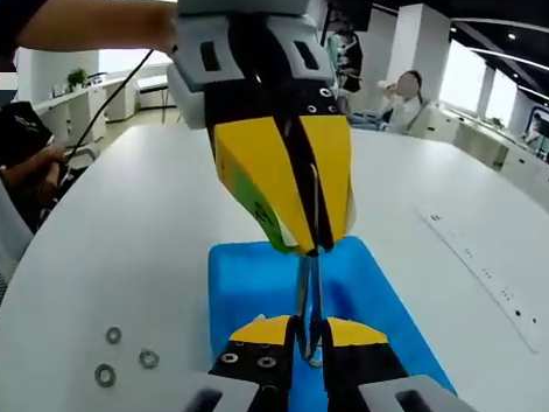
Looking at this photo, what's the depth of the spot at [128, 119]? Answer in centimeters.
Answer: 329.3 cm
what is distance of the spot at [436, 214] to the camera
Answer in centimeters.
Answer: 33.3 cm
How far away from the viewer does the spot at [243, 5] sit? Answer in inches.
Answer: 3.9 in
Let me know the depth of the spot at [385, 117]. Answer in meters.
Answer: 1.858 m
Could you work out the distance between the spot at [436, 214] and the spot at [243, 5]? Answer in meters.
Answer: 0.384 m
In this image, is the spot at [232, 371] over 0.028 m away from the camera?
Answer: Yes
